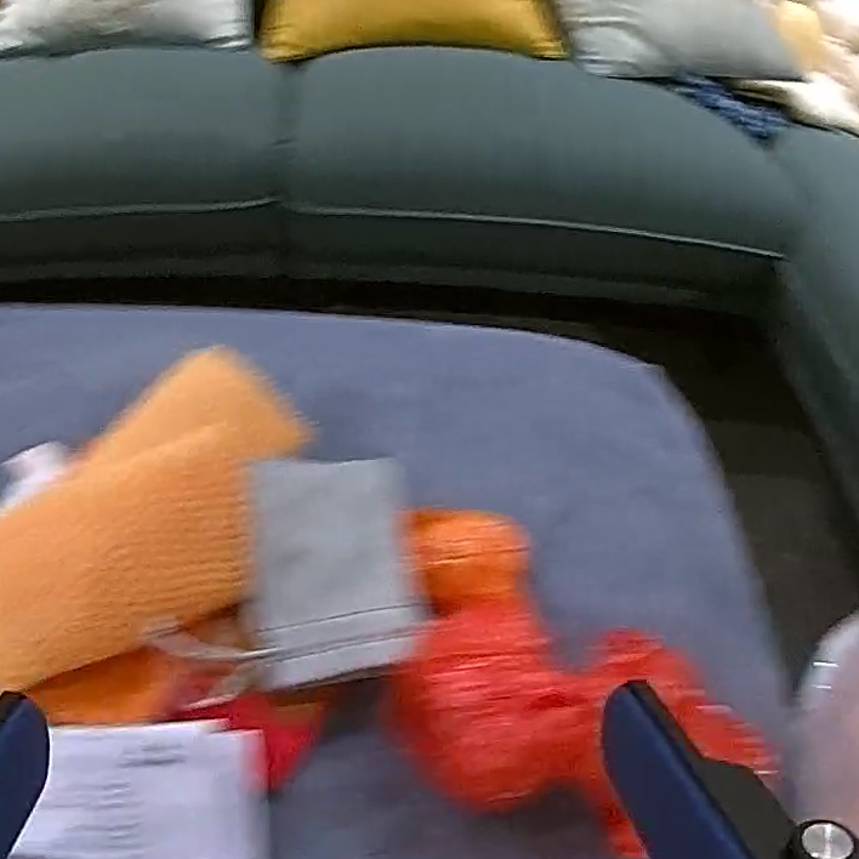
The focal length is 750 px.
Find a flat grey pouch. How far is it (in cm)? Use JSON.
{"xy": [330, 568], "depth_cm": 30.7}
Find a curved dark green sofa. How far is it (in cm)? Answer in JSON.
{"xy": [294, 155], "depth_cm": 82.8}
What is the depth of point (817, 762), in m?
0.287
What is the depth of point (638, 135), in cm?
84.0
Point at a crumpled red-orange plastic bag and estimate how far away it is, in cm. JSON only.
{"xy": [512, 714], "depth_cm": 24.9}
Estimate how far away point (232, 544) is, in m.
0.294
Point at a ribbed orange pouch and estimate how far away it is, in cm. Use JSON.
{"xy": [100, 544], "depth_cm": 27.1}
